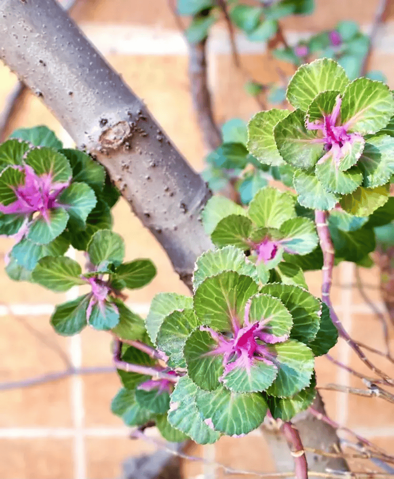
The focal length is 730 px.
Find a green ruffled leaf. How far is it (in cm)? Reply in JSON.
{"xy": [232, 410], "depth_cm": 56.6}
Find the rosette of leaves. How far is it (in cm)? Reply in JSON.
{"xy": [236, 347], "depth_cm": 57.7}
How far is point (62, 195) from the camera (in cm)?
70.7
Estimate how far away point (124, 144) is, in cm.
70.0
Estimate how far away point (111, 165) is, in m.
0.721
